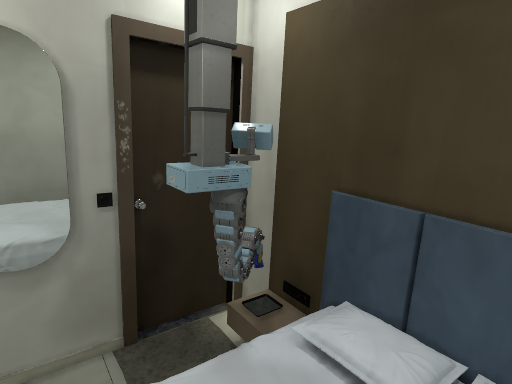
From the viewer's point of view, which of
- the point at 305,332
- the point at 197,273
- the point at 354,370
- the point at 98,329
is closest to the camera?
the point at 354,370

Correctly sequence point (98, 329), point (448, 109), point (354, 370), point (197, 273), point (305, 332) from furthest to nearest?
point (197, 273), point (98, 329), point (305, 332), point (448, 109), point (354, 370)

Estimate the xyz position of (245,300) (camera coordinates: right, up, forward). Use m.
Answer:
(-0.075, -0.771, 2.269)

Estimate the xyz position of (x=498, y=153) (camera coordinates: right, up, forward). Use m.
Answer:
(0.936, 0.149, 1.231)

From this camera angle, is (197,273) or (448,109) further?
(197,273)

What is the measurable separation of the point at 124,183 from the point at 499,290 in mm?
1986

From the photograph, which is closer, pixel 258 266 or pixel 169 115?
pixel 258 266

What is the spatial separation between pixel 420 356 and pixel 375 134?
1023 mm

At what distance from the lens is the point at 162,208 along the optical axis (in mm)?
2321

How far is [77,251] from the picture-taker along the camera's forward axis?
1.954 m

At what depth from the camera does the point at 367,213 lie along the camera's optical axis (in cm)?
166.4

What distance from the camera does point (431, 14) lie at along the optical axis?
138.0 centimetres

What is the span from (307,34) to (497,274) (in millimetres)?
1591

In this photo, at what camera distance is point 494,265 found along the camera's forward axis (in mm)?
1233

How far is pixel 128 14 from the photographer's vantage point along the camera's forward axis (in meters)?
1.870

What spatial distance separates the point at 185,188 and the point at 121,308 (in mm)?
1449

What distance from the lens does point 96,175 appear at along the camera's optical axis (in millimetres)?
1935

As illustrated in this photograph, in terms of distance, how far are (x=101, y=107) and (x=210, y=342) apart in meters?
1.756

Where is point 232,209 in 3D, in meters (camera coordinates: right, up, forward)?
(-0.102, -0.076, 1.381)

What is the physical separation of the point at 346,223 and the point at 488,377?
2.850 feet

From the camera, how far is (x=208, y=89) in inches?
47.24

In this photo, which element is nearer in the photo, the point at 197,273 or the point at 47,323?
the point at 47,323

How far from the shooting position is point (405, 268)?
1.523 meters
